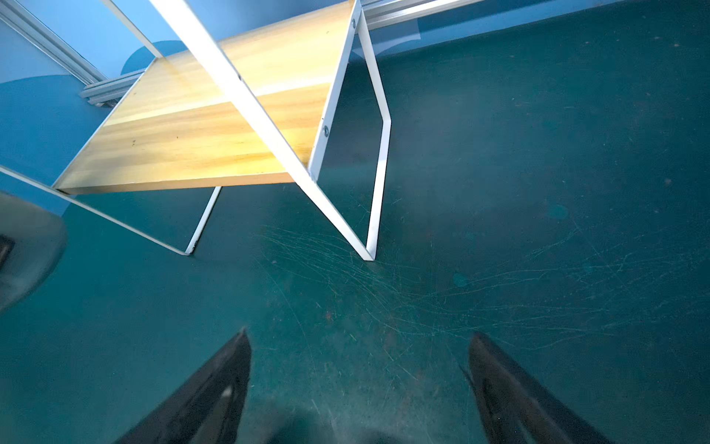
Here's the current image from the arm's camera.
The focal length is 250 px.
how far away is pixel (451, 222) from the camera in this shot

~11.3 inches

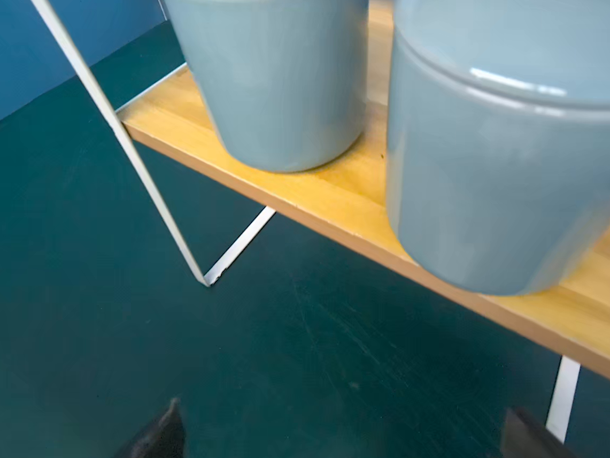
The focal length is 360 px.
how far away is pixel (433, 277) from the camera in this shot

~5.2 inches

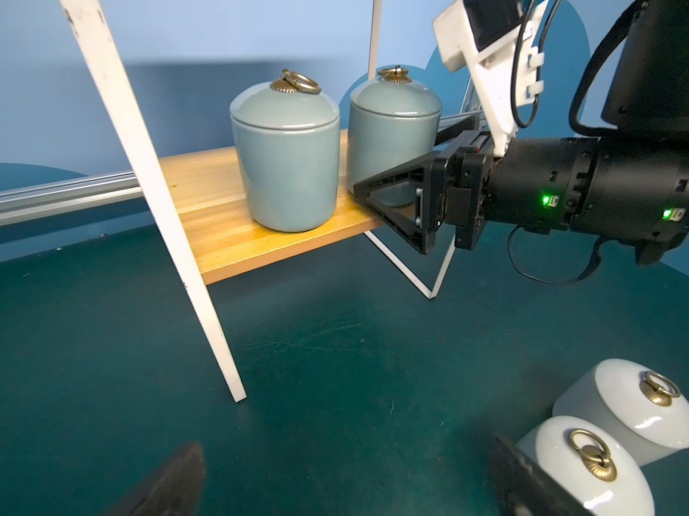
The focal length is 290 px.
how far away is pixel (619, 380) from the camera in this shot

~9.4 inches

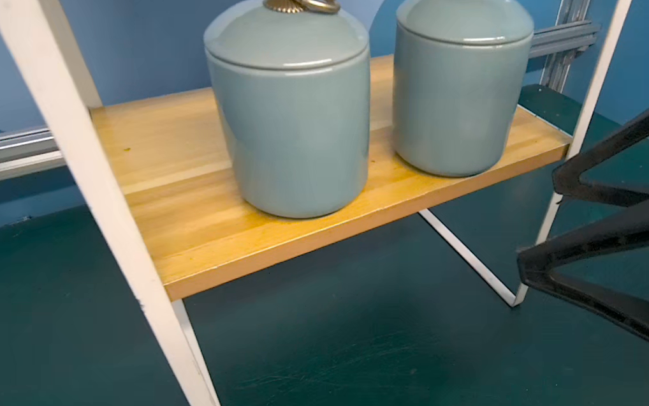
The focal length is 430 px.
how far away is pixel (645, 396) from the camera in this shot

~11.5 inches

